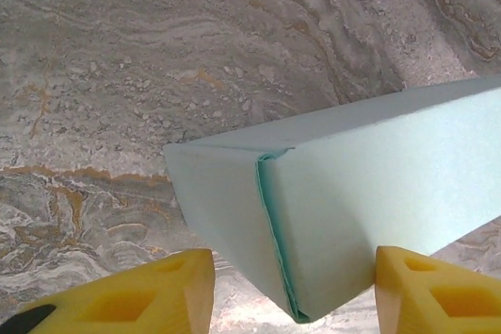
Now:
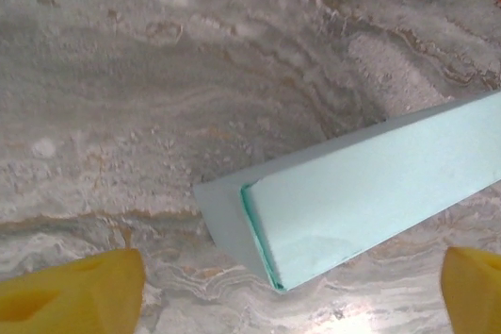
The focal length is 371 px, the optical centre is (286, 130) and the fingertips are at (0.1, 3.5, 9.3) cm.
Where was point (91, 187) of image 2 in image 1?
[27, 132]
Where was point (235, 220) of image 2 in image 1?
[242, 202]
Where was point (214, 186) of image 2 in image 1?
[206, 149]
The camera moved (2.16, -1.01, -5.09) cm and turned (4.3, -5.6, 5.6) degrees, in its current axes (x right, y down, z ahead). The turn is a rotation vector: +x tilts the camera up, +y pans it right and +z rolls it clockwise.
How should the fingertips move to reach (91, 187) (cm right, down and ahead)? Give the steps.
Match in image 1: (27, 132)
Lens distortion: small, but the shift is too small to rely on once the turn is undone
Estimated depth ≈ 20.3 cm
Right of the camera = (x − centre x) × depth ÷ focal length = (91 − 286) × 20.3 ÷ 371 = -10.7 cm
Down from the camera = (y − centre y) × depth ÷ focal length = (187 − 130) × 20.3 ÷ 371 = 3.1 cm
Offset = (right, down, depth) − fingertips = (-10.7, 3.1, 20.3) − (0.1, 3.5, 9.3) = (-10.8, -0.4, 11.0) cm
Between the fingers? no
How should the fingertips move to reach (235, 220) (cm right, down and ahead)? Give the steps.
Match in image 1: (242, 202)
Lens distortion: small
Without the rotation = (242, 202) rotated by (-4.3, 5.6, -5.6) degrees = (287, 233)
Parallax in x = 287 − 235 = 52 px
Pixels from centre = 287 − 286 = 1 px
Depth = (focal length × move right − pixels from centre × move ahead) ÷ parallax = (371 × 2.16 − 1 × (-5.09)) ÷ 52 = (801.36 − (-5.09)) ÷ 52 = 806.45 ÷ 52 = 15.5 cm
Right of the camera = (x − centre x) × depth ÷ focal length = (235 − 286) × 15.5 ÷ 371 = -2.1 cm
Down from the camera = (y − centre y) × depth ÷ focal length = (220 − 130) × 15.5 ÷ 371 = 3.8 cm
Offset = (right, down, depth) − fingertips = (-2.1, 3.8, 15.5) − (0.1, 3.5, 9.3) = (-2.2, 0.3, 6.2) cm
Between the fingers? no
